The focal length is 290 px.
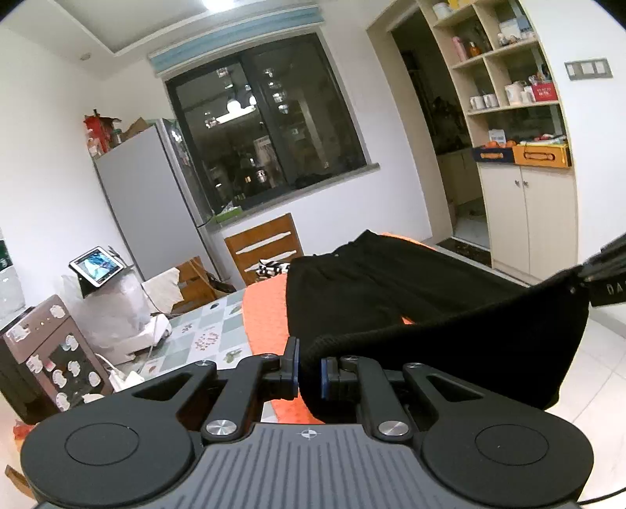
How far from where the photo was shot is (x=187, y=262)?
1487 millimetres

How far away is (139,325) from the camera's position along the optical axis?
2.796ft

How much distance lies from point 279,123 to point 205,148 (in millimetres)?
652

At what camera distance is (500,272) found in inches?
73.97

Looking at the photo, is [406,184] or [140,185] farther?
[406,184]

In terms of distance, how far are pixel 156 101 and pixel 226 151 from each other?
76.5 cm

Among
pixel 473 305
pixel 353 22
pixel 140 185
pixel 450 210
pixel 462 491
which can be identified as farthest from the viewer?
pixel 450 210

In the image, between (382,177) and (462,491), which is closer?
(462,491)

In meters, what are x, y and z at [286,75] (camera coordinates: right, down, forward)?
(-0.187, -1.680, 2.090)

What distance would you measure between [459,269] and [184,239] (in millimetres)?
1534

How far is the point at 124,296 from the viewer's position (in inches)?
31.42

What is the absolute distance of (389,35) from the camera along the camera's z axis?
1.95m

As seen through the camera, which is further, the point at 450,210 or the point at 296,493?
the point at 450,210

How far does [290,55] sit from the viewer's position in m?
2.03

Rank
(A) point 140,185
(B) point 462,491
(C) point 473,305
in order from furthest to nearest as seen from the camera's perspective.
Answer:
(A) point 140,185 → (C) point 473,305 → (B) point 462,491

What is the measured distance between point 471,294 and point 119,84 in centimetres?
273.5

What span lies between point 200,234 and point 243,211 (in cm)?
65.6

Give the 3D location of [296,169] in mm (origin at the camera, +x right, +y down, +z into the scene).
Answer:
(-98, -861, 2353)

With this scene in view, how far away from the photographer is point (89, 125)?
135.3 centimetres

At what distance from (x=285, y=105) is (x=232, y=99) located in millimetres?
459

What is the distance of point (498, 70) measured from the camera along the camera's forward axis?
1.12 meters

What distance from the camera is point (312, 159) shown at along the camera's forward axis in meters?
2.35

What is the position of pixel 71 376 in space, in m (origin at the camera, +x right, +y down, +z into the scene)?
(-0.635, 0.277, 0.552)
